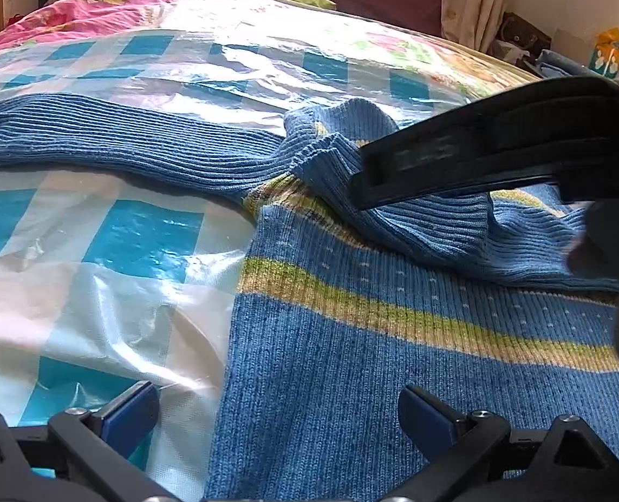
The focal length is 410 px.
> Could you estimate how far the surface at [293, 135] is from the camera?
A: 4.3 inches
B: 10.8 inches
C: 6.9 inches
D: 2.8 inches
B
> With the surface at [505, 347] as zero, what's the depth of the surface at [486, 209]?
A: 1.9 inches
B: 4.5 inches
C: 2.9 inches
A
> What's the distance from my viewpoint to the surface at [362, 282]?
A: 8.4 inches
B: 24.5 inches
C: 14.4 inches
A
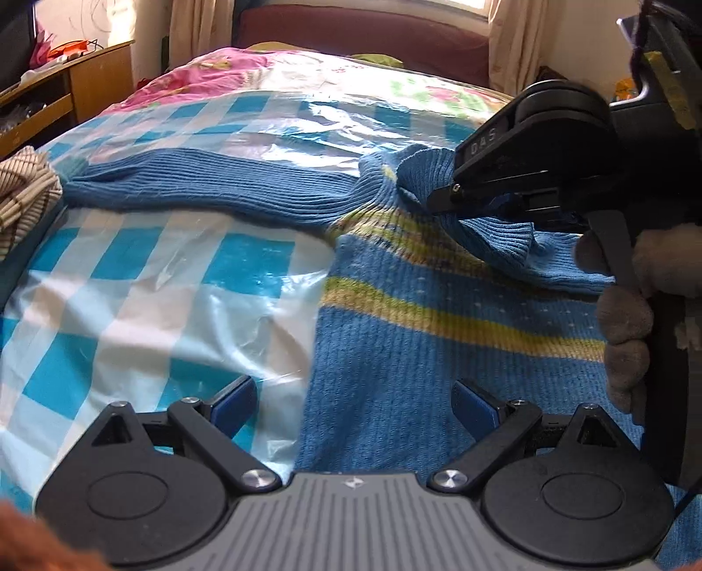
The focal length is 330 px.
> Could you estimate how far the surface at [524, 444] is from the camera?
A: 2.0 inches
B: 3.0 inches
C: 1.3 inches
B
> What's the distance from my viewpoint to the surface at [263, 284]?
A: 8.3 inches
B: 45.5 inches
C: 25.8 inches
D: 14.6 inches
A
